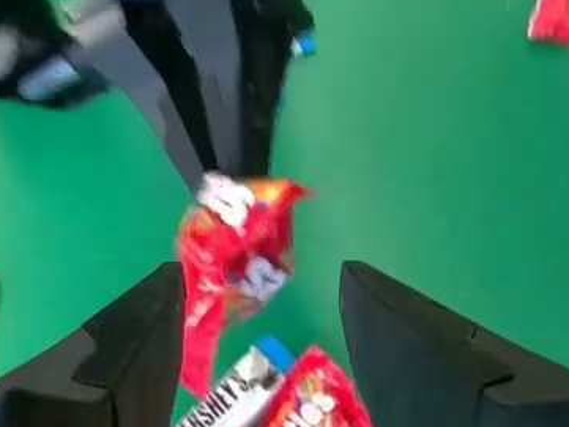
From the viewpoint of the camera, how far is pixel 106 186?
38.0 centimetres

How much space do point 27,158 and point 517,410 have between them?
0.426 meters

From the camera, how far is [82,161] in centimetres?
39.4

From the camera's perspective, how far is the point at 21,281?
1.136ft

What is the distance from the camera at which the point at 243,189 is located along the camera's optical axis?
0.529 feet

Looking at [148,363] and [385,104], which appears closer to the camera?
[148,363]

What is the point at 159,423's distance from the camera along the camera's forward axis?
8.0 centimetres

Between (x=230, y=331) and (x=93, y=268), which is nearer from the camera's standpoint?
(x=230, y=331)

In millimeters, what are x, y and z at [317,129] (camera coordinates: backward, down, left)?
(-383, -62, -23)

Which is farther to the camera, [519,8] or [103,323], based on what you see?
[519,8]

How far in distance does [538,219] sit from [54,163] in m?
0.350

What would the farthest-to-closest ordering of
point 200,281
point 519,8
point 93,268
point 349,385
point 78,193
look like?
point 519,8 > point 78,193 > point 93,268 > point 349,385 > point 200,281

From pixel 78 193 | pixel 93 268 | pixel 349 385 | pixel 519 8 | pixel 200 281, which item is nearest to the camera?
pixel 200 281

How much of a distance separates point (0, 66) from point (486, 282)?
424 mm

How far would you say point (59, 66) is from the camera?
0.653ft

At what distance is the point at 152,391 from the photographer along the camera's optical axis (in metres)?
0.074

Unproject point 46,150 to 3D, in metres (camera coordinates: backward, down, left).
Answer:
(-0.406, -0.053, 0.199)

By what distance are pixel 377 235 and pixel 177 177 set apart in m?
0.150

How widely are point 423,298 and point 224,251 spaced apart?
0.084 metres

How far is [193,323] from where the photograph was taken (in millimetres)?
167

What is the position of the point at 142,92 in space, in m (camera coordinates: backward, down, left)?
(-0.166, -0.041, 0.048)

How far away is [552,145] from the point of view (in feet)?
1.159
